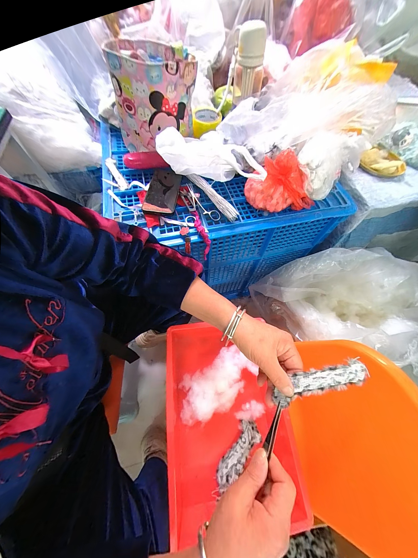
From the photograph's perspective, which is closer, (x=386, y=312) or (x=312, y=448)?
(x=312, y=448)

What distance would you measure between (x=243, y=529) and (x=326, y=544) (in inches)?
26.06

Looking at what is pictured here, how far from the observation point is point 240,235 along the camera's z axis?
19.04 inches

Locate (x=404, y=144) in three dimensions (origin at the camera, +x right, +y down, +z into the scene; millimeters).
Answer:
(603, -413, 572)

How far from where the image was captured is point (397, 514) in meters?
0.252

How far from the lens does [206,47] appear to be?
53.4cm

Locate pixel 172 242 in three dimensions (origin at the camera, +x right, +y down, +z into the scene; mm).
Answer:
(-85, -84, 434)

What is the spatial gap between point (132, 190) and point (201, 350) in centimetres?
47.1

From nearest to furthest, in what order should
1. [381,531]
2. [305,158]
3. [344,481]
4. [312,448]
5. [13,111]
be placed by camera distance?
[381,531] < [344,481] < [312,448] < [305,158] < [13,111]

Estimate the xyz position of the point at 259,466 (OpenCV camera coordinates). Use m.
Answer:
(0.064, 0.240, 0.235)

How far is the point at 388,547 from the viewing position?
0.247m

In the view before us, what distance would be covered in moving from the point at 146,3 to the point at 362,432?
3.709 feet

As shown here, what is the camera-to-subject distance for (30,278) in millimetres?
209

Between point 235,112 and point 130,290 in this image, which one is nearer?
point 130,290

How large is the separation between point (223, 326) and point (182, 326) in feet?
0.578

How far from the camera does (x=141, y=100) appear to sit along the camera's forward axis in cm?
44.9

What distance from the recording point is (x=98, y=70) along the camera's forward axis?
1.773 feet

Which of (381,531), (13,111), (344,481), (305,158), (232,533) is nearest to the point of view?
(232,533)

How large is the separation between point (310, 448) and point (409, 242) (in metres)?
0.843

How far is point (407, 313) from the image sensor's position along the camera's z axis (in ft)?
1.937

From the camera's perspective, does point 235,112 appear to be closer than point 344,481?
No

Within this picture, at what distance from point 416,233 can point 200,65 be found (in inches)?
36.08

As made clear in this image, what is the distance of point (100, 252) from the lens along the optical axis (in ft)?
0.903
